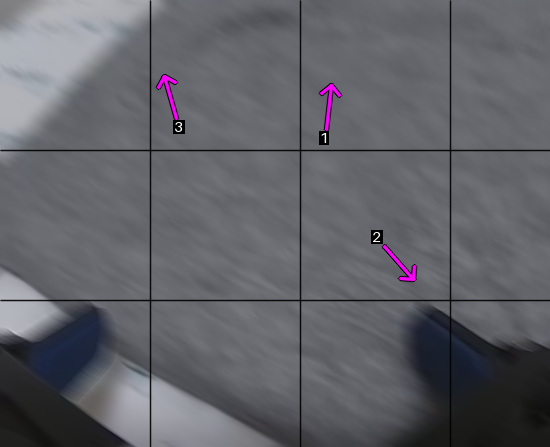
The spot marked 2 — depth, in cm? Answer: 15.9
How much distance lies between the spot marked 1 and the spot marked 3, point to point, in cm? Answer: 9.2
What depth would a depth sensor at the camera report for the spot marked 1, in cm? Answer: 22.6
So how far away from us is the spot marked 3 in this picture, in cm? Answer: 25.9
